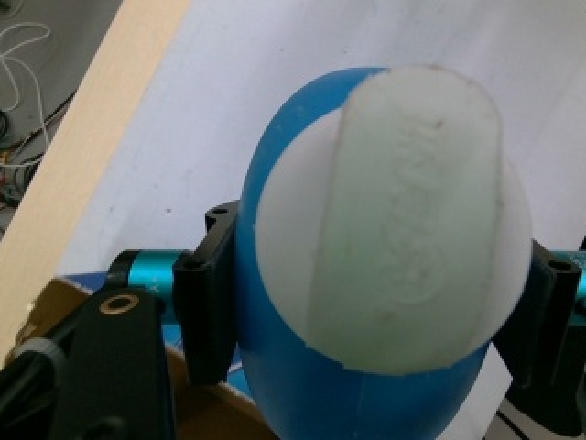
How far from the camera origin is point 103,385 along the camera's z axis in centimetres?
5.5

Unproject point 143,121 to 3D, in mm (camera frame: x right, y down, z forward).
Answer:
(-172, -114, 476)

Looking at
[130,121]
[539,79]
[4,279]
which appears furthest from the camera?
[4,279]

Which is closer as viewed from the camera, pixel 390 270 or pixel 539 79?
pixel 390 270

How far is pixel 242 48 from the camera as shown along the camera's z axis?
1.512ft

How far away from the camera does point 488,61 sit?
415 millimetres

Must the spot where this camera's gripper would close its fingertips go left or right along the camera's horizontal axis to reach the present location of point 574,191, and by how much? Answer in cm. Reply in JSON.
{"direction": "right", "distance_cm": 27.2}

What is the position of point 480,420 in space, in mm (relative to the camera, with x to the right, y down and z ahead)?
(192, 205, 389)

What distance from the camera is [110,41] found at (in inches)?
20.31

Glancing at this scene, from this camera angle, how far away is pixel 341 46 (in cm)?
44.2

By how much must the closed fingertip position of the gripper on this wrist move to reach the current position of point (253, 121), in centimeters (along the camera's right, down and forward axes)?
(-6.1, -11.8, 34.0)

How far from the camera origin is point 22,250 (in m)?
0.521

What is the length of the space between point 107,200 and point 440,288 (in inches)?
19.01

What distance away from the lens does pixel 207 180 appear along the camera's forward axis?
0.457 metres

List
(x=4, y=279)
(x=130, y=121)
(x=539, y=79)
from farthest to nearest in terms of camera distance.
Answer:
(x=4, y=279) > (x=130, y=121) > (x=539, y=79)

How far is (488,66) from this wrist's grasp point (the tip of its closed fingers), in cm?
39.8

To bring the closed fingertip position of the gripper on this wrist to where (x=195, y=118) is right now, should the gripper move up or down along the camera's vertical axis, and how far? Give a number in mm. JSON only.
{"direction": "up", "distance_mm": 124}

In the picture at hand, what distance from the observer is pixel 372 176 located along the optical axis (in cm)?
5.7

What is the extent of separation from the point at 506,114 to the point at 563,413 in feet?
1.282

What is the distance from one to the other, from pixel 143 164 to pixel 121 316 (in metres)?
0.435

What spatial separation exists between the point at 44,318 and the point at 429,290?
33.6 centimetres

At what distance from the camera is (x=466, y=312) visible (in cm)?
5.9

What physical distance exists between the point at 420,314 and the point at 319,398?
33 mm

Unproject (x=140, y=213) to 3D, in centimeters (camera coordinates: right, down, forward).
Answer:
(-17.4, -0.7, 46.9)

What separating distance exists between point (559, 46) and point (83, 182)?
0.572 meters

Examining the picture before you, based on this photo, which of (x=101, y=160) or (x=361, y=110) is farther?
(x=101, y=160)

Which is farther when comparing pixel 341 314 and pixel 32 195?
pixel 32 195
